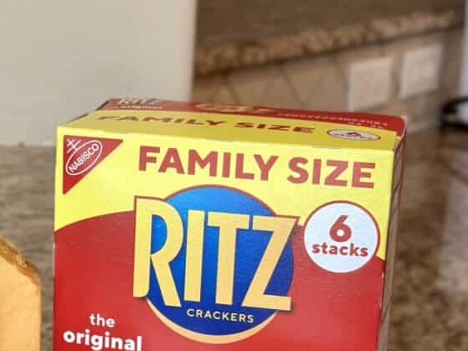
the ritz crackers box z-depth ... 91 centimetres
